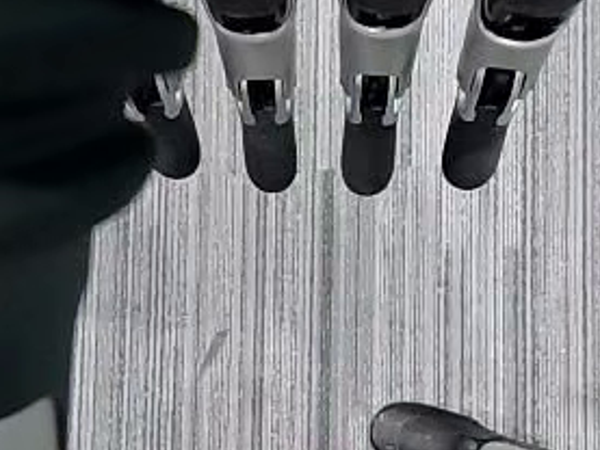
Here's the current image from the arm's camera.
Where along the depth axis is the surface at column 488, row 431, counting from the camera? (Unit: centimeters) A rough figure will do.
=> 58 cm.
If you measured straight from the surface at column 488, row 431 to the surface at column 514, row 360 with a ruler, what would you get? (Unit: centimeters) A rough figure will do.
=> 7 cm.
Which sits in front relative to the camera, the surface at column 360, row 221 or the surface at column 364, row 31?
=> The surface at column 364, row 31.
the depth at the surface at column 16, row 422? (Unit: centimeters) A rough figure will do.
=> 6 cm.
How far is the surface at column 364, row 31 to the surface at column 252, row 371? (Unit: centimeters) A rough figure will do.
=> 52 cm.
